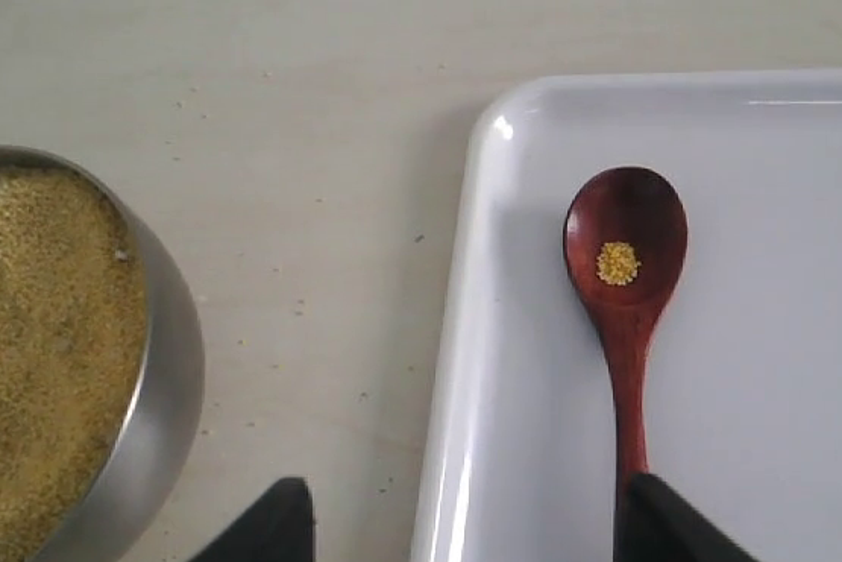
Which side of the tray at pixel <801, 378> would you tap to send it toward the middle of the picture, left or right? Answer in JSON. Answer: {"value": "right"}
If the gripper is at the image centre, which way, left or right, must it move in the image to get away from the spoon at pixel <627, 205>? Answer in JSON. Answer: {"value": "left"}
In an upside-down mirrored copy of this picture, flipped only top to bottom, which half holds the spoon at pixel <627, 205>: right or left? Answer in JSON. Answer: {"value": "right"}
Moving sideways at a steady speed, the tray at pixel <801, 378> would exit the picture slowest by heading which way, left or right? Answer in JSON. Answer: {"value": "left"}
